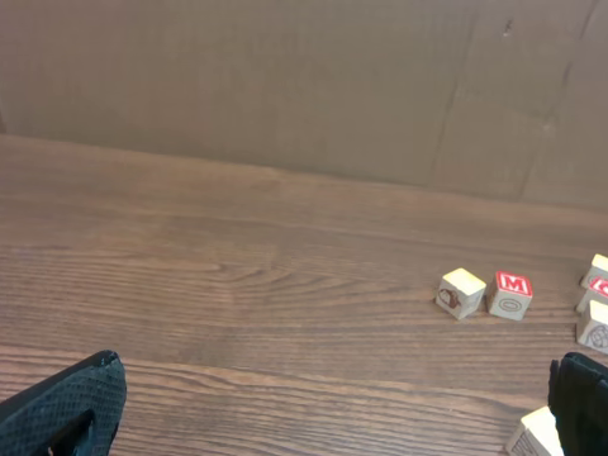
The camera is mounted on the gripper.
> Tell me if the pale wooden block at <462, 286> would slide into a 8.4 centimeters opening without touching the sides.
Yes
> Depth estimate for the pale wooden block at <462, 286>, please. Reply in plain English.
Roughly 36.7 centimeters from the viewpoint.
